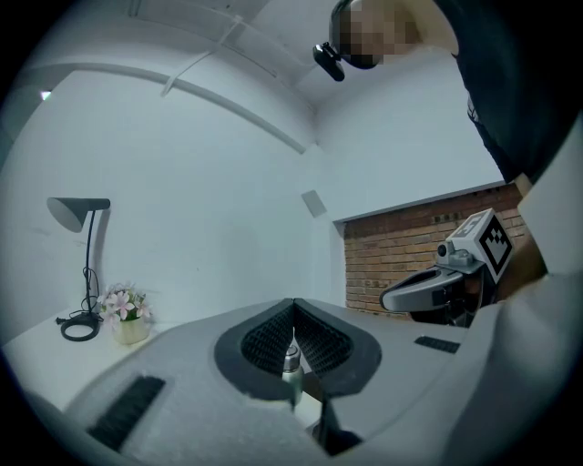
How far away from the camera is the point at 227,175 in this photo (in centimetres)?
73.4

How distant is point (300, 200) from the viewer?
1.130m

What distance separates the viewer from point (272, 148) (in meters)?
1.024

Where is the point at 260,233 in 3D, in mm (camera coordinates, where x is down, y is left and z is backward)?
(10, 193, -831)

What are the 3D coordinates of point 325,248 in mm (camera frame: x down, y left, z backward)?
(136, -263, -1055)

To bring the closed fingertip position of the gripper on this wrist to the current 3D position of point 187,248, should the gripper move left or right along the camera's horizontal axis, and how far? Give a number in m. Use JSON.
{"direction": "left", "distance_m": 0.496}

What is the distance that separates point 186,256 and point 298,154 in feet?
4.120

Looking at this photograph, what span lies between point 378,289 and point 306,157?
1330 millimetres

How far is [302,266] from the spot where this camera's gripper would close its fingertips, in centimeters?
93.9

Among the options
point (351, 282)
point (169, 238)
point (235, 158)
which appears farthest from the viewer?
point (351, 282)

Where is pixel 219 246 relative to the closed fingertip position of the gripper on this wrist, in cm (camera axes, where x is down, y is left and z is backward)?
(2.1, 37.9, -54.2)

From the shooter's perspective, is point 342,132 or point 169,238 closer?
point 169,238

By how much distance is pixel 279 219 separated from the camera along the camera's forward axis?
37.25 inches

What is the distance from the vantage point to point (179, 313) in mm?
459

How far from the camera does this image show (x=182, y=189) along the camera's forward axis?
557mm

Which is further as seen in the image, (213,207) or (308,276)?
(308,276)

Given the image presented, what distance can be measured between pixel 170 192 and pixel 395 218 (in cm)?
140.7

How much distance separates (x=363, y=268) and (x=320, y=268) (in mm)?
350

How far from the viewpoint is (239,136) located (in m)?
0.823

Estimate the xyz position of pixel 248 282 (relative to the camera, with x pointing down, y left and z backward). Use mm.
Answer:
(284, 246, -717)

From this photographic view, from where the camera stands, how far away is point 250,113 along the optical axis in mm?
863

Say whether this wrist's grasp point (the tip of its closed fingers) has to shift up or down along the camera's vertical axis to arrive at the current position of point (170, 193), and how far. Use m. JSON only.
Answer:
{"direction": "up", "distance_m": 0.238}

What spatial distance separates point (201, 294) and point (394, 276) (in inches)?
46.97

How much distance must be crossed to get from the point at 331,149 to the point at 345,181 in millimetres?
454

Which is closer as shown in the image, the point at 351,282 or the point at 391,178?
the point at 391,178

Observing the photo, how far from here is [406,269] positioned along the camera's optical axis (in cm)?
76.6

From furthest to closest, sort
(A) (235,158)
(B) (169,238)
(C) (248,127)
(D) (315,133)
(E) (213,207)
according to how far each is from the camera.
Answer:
(D) (315,133) > (C) (248,127) > (A) (235,158) > (E) (213,207) > (B) (169,238)
